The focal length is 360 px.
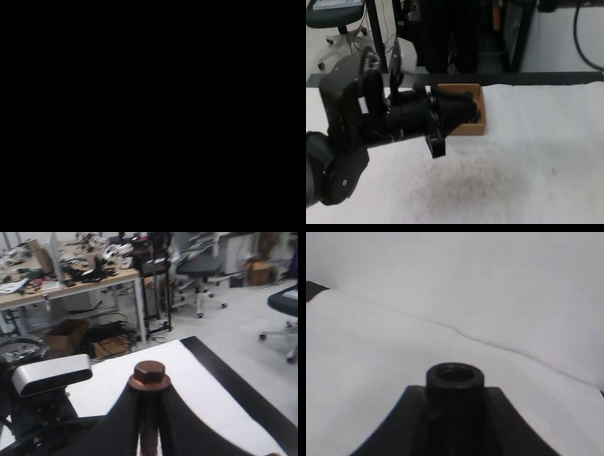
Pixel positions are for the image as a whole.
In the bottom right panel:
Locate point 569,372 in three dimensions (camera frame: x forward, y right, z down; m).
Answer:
(0.726, 0.223, 0.054)

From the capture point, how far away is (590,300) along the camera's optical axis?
2.102 feet

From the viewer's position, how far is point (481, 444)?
111 millimetres

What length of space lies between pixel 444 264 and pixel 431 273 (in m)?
0.034

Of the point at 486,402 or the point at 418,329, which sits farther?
the point at 418,329

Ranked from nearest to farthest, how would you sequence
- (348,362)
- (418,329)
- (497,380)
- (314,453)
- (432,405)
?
1. (432,405)
2. (314,453)
3. (348,362)
4. (497,380)
5. (418,329)

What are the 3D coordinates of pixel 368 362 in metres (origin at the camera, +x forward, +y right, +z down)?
(0.594, -0.142, 0.029)

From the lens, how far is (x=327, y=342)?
0.611 m

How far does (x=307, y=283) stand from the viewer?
78.5cm

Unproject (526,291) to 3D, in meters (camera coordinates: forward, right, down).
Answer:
(0.664, 0.131, -0.095)

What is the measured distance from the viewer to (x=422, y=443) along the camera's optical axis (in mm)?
109

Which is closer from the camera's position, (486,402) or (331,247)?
(486,402)

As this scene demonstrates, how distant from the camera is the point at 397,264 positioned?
2.325ft

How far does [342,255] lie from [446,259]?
22.4 centimetres

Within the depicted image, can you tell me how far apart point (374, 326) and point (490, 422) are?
2.056 feet

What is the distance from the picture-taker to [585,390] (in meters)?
0.712

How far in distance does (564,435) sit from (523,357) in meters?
0.203

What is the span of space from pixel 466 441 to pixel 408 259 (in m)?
0.626

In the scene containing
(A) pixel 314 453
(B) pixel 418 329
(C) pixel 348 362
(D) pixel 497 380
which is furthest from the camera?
(B) pixel 418 329

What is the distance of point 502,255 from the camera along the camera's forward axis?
64.0cm

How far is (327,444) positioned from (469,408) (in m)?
0.375

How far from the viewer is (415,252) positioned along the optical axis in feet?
2.242

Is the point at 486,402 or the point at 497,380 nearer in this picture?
the point at 486,402
